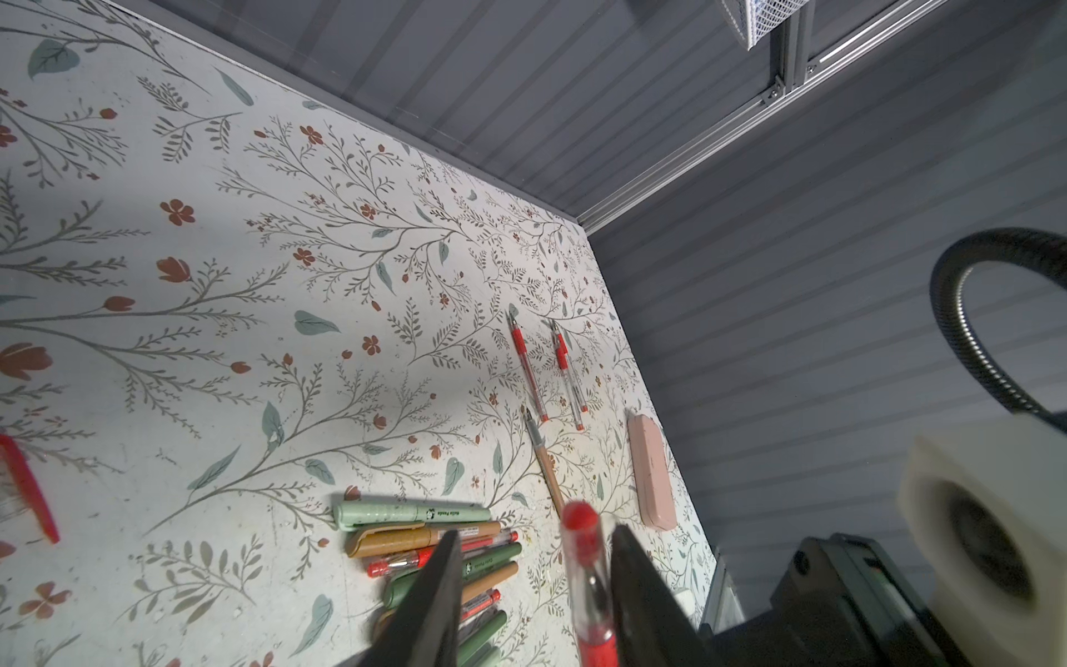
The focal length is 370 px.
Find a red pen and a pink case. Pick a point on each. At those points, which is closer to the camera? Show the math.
Red pen: at (517, 332), depth ~ 47.4 cm
Pink case: at (646, 441), depth ~ 61.5 cm
Comparison: 47.4 < 61.5
Closer to the camera: red pen
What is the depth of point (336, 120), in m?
0.373
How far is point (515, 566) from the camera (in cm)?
33.2
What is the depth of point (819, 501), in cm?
68.2
